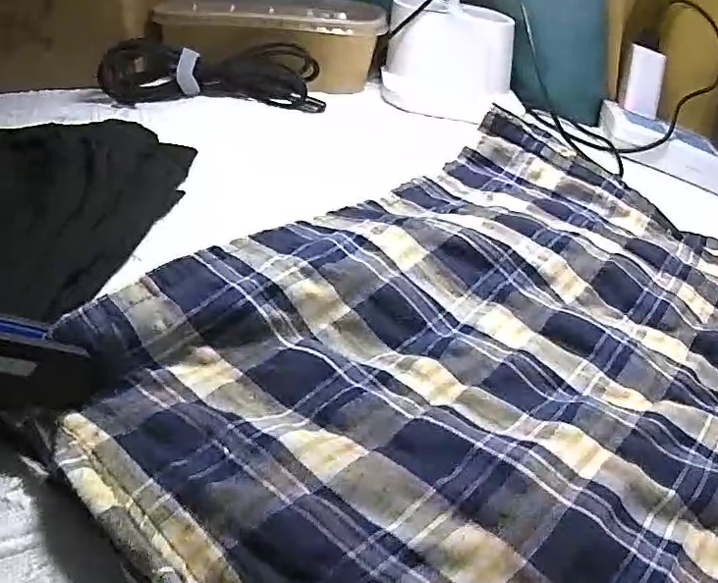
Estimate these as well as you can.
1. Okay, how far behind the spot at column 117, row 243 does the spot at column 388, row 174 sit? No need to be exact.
9 centimeters
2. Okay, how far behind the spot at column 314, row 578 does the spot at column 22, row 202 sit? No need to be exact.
12 centimeters
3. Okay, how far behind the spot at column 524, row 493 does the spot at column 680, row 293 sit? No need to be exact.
10 centimeters
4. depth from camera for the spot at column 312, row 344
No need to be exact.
18 centimeters
